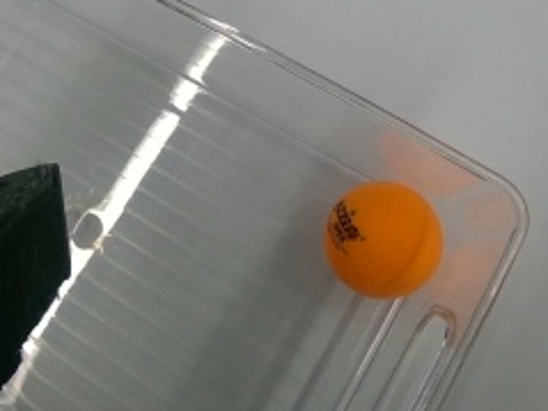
need width of the ball 1.5 inches.
Which one's further back, the tray or the ball? The tray.
